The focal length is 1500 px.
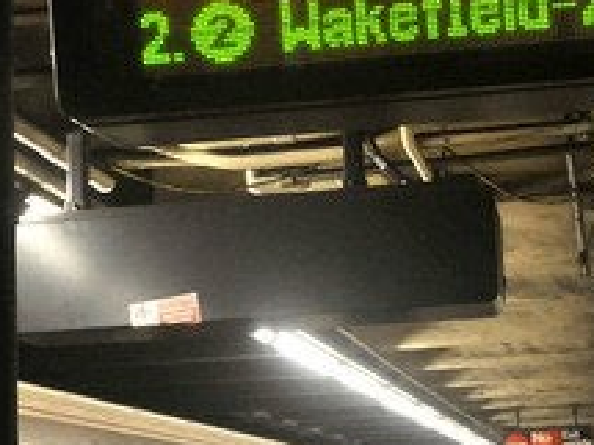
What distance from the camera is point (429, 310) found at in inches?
176

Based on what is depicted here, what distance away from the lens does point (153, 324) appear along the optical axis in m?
4.74

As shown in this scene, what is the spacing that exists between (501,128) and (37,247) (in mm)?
2076

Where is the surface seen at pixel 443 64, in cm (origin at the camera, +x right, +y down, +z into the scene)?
(24, -26, 250)

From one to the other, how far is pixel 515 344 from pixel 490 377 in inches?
106

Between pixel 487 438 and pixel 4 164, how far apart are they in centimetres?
2265

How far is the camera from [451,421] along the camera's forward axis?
19194mm

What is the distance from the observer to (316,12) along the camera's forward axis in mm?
2523

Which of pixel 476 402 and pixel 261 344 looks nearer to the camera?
pixel 261 344

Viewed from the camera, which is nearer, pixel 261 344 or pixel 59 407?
pixel 59 407

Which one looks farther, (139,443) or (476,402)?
(476,402)

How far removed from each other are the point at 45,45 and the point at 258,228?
1123 millimetres

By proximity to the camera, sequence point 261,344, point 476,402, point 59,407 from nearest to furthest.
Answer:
point 59,407, point 261,344, point 476,402

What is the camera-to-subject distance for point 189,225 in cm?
482

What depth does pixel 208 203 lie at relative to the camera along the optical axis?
191 inches

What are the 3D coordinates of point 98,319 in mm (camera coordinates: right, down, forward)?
(-640, 311, 4800)

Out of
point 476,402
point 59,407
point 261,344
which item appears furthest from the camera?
point 476,402

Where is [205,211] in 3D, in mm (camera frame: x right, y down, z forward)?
(-295, -36, 4839)

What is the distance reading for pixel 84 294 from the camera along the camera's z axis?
15.9ft

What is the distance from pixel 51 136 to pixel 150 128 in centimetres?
368

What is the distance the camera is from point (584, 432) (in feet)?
61.9

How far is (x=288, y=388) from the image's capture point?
43.1 ft

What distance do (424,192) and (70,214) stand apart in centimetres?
127
